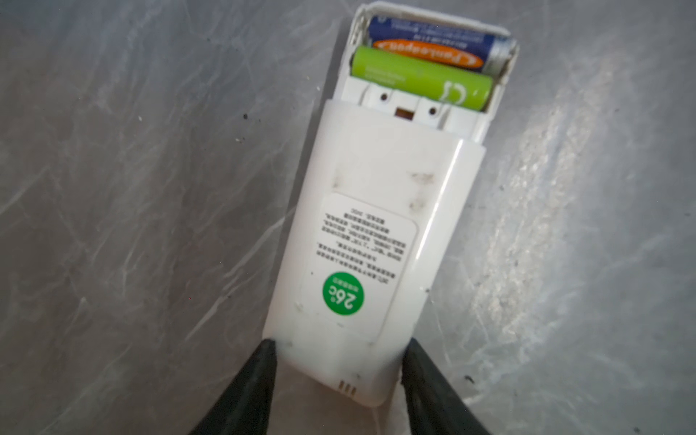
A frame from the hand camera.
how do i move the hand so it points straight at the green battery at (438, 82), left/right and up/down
Right 3 cm and up 9 cm
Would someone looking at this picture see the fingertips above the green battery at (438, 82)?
No
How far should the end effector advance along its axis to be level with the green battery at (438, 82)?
2 cm
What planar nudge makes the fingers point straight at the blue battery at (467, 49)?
Right 4 cm and up 10 cm
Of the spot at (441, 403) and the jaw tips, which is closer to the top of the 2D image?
The jaw tips
